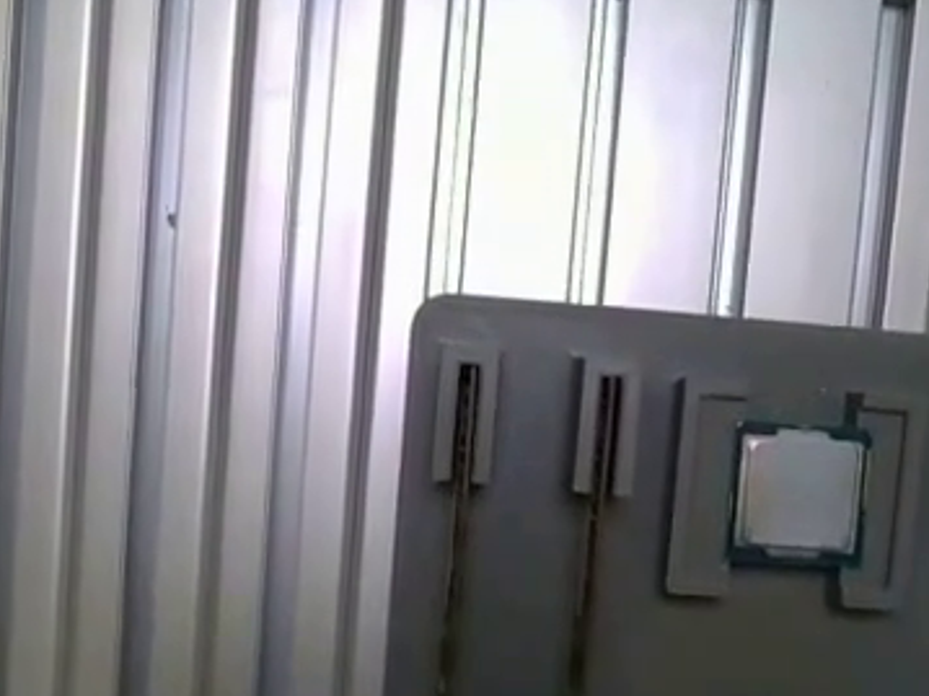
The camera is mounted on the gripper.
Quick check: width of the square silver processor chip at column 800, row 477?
approximately 3.3 centimetres
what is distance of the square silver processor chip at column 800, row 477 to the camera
approximately 26.8 centimetres
